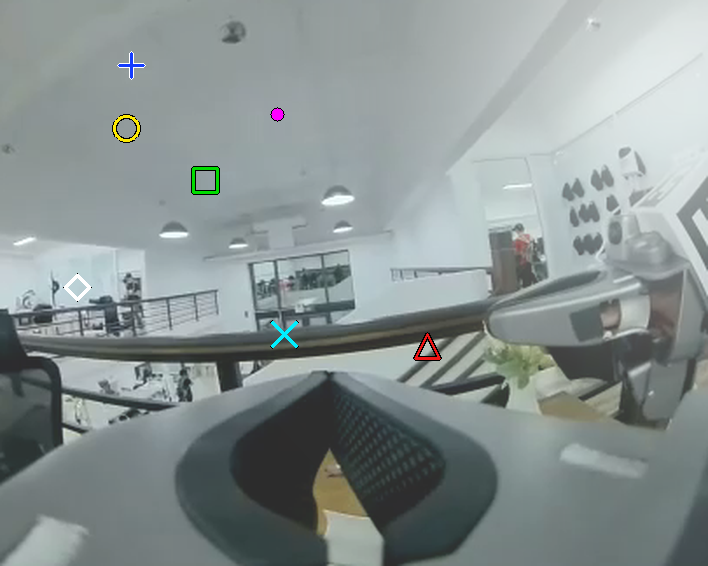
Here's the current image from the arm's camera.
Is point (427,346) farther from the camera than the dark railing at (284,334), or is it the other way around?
Point (427,346).

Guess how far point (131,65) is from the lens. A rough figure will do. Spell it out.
One hundred fifty-one centimetres.

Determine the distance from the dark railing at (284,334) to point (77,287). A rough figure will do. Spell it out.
Five hundred twenty-four centimetres.

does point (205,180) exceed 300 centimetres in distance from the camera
Yes.

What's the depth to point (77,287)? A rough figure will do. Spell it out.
Three hundred eighteen centimetres.

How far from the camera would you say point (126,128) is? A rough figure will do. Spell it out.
Two hundred twenty-eight centimetres.

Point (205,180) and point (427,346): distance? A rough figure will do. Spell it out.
Four hundred forty-seven centimetres.

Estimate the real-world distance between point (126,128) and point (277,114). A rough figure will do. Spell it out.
Two hundred five centimetres.

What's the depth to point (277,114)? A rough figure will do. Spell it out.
Two hundred ninety-one centimetres.

